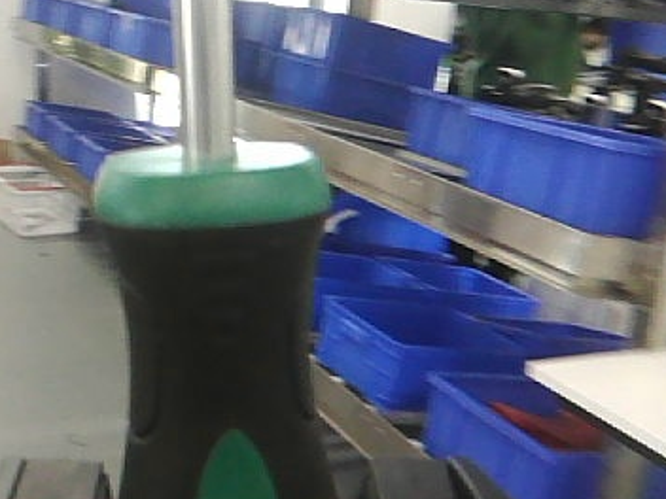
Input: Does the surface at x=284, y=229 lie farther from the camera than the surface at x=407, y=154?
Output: No.
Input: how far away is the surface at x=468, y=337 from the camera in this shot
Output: 2.34m.
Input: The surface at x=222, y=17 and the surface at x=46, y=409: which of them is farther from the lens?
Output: The surface at x=46, y=409.
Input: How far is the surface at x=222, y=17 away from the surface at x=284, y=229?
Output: 0.02m.
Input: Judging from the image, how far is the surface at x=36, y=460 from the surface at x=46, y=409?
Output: 2.54m.
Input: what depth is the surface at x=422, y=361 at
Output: 2.00m.
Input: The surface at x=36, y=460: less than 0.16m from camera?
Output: Yes.
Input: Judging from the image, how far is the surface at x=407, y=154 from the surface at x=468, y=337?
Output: 0.50m.
